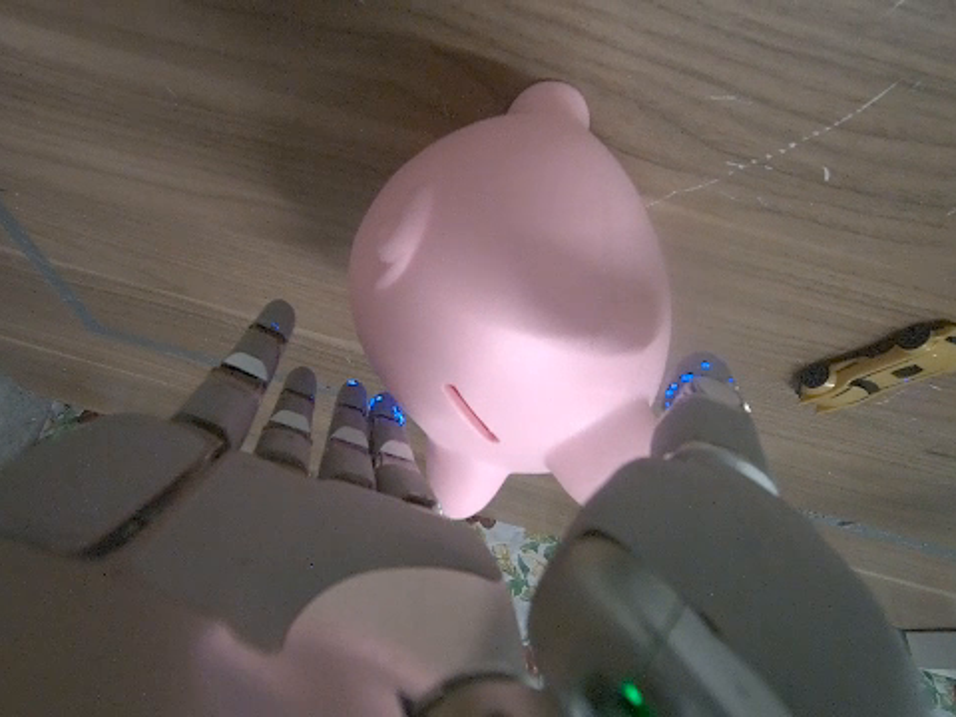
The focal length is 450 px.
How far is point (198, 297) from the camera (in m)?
0.336
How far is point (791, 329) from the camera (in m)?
0.242
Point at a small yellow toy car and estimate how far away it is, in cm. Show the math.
Location: (883, 363)
Endpoints: (876, 341), (893, 387)
Apparent size = sqrt((893 - 876)^2 + (387 - 341)^2) = 49 px
Physical size: about 2.6 cm
Distance = focal length * physical size / apparent size = 450 * 2.6 / 49 = 23.9 cm
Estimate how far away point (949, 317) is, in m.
0.217
